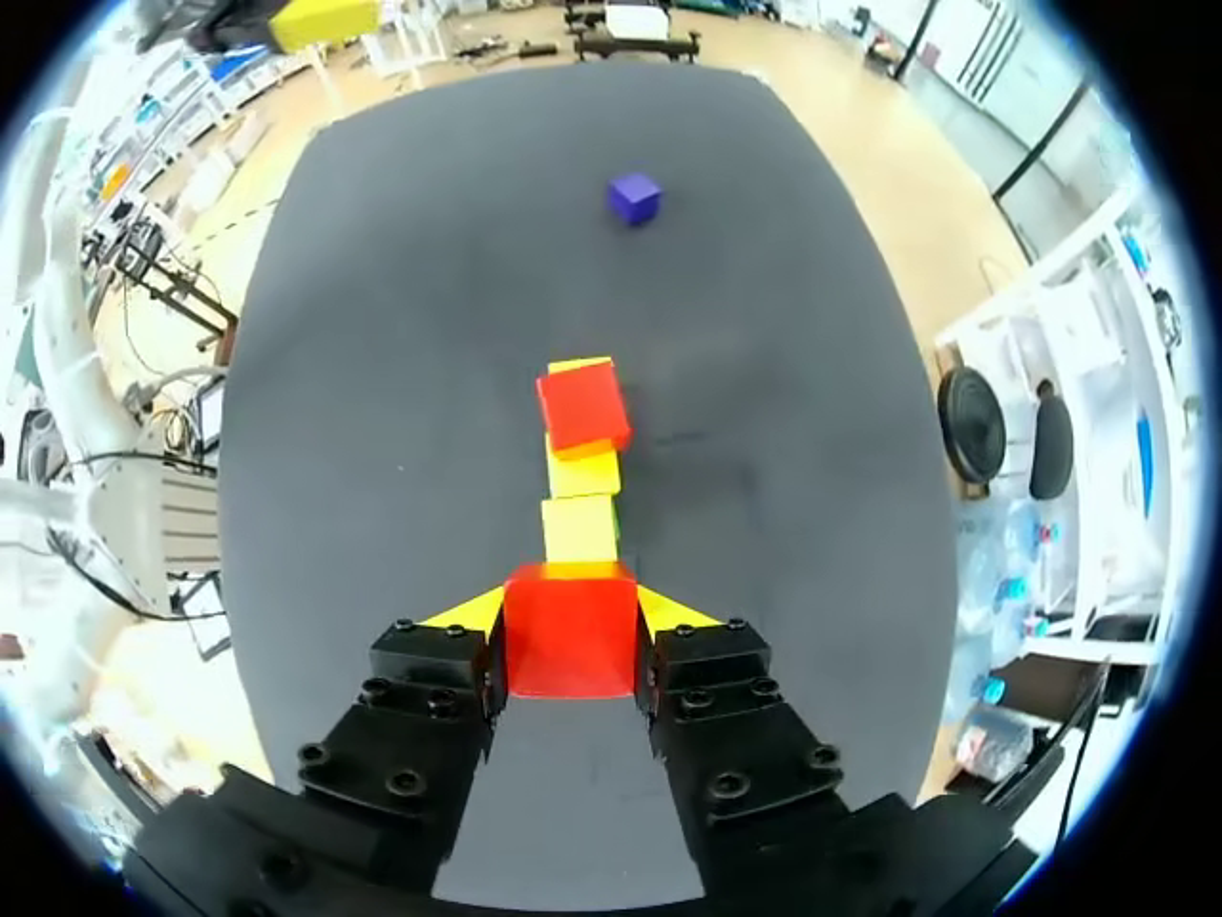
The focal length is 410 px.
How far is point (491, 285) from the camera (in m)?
0.29
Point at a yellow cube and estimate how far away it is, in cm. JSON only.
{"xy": [579, 524], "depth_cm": 17.0}
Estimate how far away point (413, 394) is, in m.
0.28
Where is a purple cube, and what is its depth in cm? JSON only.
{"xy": [634, 195], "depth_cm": 27.6}
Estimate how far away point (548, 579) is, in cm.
8.7
